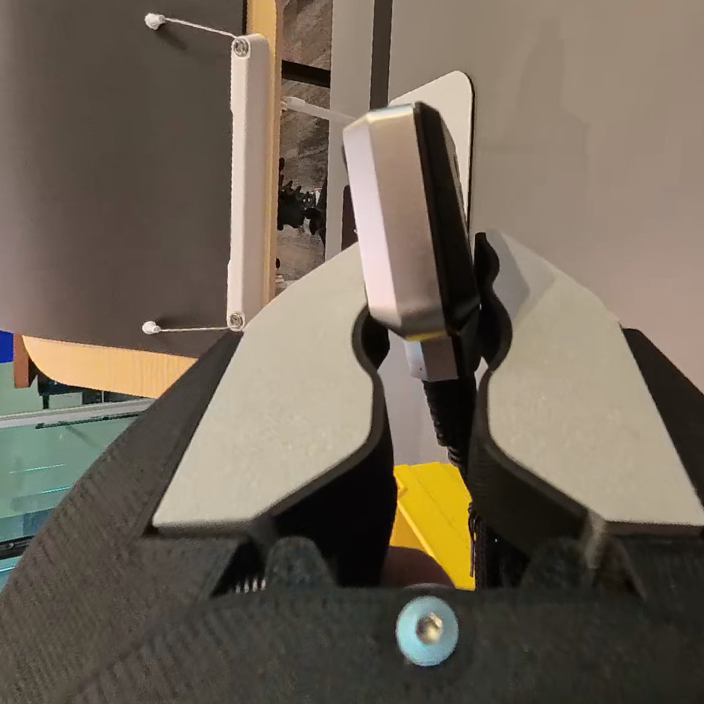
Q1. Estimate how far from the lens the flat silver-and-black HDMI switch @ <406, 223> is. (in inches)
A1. 3.3 inches, roughly.

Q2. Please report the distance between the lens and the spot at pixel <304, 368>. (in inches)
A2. Estimated at 3.5 inches.

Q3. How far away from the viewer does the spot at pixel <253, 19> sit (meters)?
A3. 0.347 meters or so.

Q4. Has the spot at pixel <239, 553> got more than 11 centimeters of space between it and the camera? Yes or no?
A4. no

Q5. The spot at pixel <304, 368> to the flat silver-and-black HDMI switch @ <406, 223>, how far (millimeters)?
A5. I'd say 30 millimeters.

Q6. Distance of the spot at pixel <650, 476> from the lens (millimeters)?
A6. Looks like 65 millimeters.

